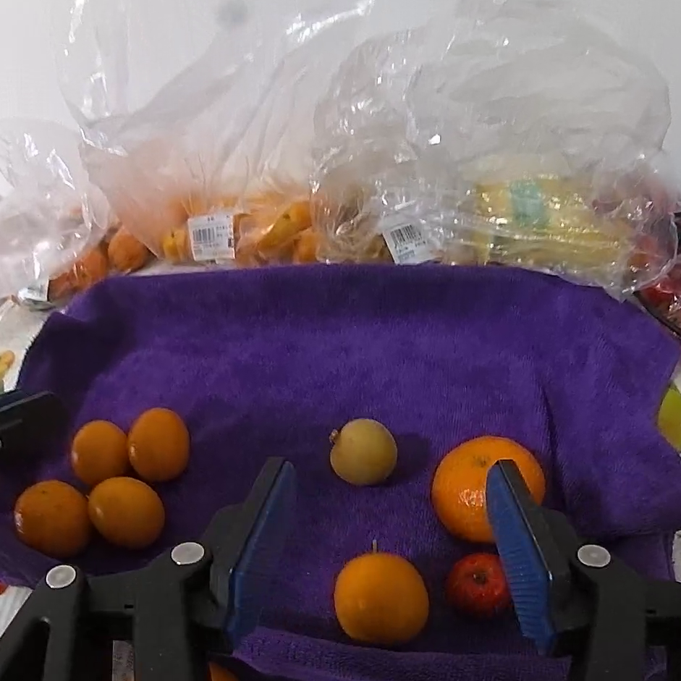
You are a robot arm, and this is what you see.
Which of the two gets the larger horizontal pixel coordinate, the little red fruit near [478, 582] or the pale yellow fruit near [362, 451]? Format: JSON
Answer: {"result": "the little red fruit"}
Sweeping across the image from its right edge, which of the little red fruit near [478, 582] or the pale yellow fruit near [362, 451] would the gripper draw level with first? Format: JSON
Answer: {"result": "the little red fruit"}
